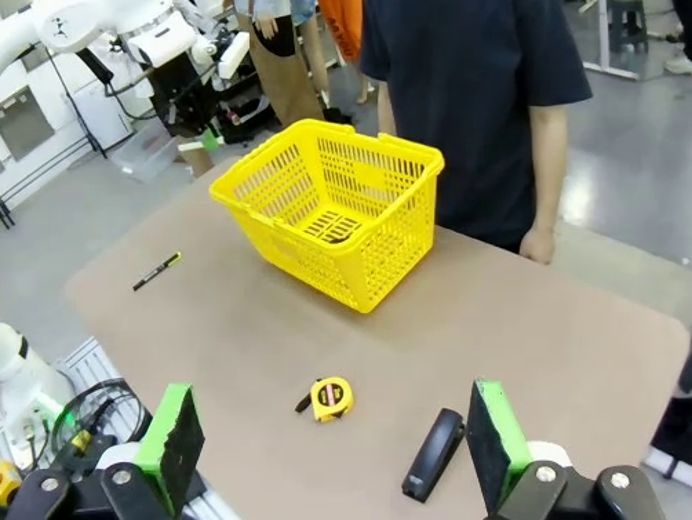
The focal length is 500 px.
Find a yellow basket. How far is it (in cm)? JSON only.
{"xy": [334, 203], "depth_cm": 103.1}
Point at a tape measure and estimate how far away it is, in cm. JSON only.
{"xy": [331, 397], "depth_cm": 68.3}
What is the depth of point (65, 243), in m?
3.10
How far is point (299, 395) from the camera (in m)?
0.72
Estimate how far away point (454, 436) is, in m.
0.56
